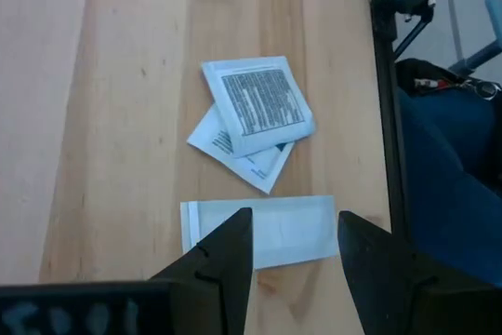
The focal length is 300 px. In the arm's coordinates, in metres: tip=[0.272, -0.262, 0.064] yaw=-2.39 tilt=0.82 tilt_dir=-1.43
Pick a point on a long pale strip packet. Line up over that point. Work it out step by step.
Long pale strip packet: pixel (261, 229)
Spot straight below the gripper: (239, 233)
Offset right in the image ≈ 0.011 m
Offset up in the image ≈ 0.003 m
Image right, in the arm's axes = (cos(yaw), sin(yaw)) = (cos(-2.39), sin(-2.39)) = (-0.731, -0.683)
Image up, in the arm's axes = (-sin(yaw), cos(yaw)) = (0.683, -0.731)
Move = offset right * image right + offset up * image up = 0.011 * (-0.731, -0.683) + 0.003 * (0.683, -0.731) = (-0.006, -0.010) m
Goal = tip + move = (0.272, -0.262) + (-0.006, -0.010) = (0.266, -0.272) m
Distance to move = sqrt((-0.006)^2 + (-0.010)^2) = 0.012 m
Lined up before the move (within 0.02 m)? 0.012 < 0.02, so yes
